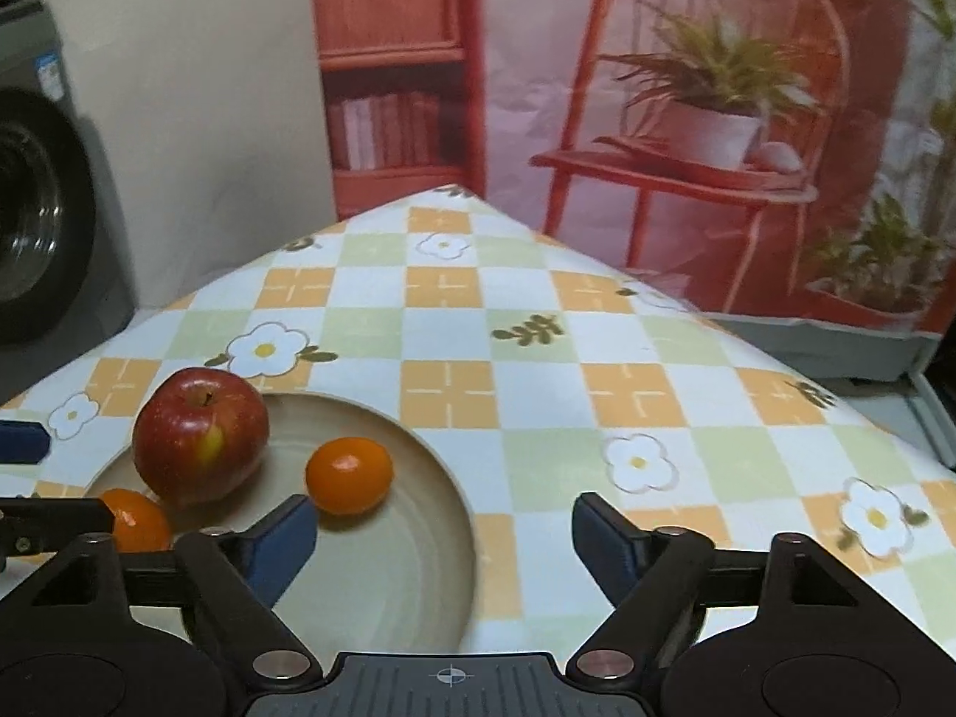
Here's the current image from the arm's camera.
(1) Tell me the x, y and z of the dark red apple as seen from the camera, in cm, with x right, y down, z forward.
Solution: -10.4, 2.5, 21.9
